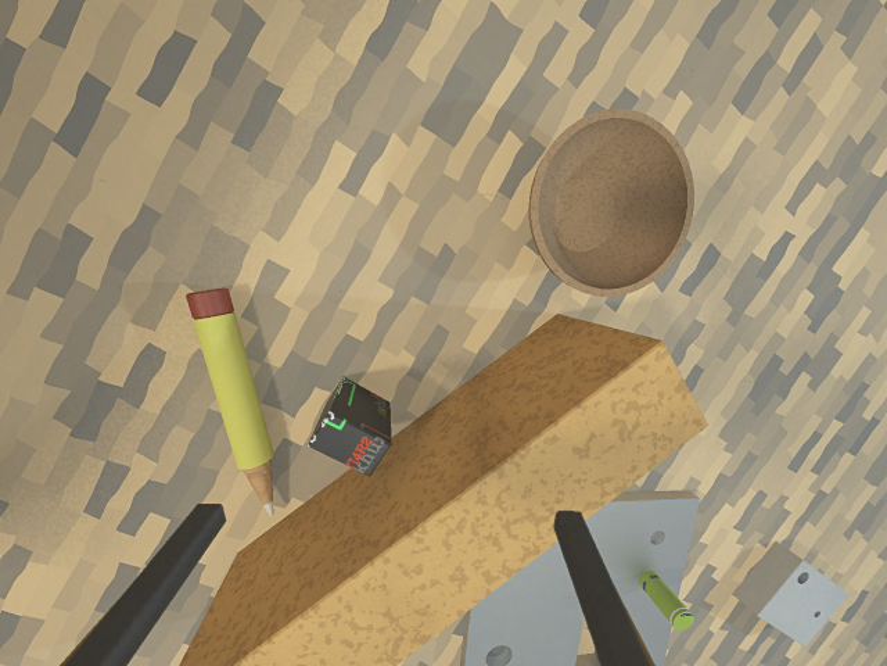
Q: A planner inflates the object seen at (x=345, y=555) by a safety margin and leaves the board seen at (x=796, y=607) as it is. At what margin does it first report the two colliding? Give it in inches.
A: 9.1
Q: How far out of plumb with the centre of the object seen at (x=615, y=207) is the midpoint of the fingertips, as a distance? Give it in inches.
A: 6.1
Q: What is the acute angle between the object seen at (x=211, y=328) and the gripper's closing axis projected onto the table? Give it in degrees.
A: 79
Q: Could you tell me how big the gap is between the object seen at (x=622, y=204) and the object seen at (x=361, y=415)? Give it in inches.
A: 4.5
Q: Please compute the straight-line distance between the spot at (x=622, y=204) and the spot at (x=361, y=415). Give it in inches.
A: 7.4
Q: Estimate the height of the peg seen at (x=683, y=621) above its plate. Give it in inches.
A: 1.2
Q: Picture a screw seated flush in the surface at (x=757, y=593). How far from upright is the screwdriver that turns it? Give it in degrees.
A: 90
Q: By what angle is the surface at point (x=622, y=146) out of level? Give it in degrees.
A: 55
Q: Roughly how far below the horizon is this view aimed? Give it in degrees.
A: 76
